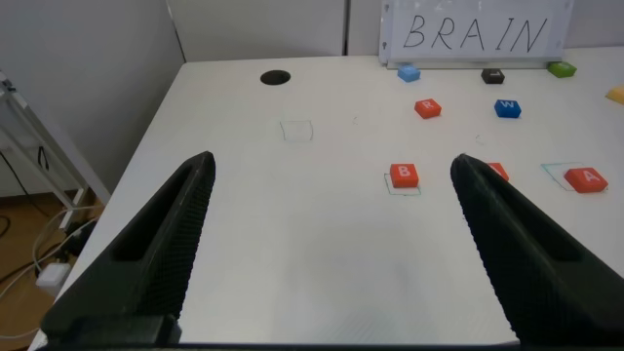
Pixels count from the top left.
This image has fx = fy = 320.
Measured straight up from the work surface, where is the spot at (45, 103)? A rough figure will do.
Relative to the work surface, the height of the spot at (45, 103) is 8 centimeters.

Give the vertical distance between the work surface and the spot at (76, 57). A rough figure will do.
Measured up from the work surface, the spot at (76, 57) is at 11 centimeters.

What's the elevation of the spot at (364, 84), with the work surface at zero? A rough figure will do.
Relative to the work surface, the height of the spot at (364, 84) is 0 centimeters.

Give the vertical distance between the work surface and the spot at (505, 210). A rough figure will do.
The spot at (505, 210) is 23 centimeters above the work surface.

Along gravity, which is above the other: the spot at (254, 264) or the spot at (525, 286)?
Of the spot at (254, 264) and the spot at (525, 286), the spot at (525, 286) is higher.

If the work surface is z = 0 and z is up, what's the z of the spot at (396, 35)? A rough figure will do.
Measured up from the work surface, the spot at (396, 35) is at 6 centimeters.

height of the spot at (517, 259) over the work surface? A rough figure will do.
The spot at (517, 259) is 23 centimeters above the work surface.

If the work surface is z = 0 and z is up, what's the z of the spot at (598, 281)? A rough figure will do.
Measured up from the work surface, the spot at (598, 281) is at 23 centimeters.

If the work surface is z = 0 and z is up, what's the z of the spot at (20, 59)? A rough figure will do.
Relative to the work surface, the height of the spot at (20, 59) is 14 centimeters.

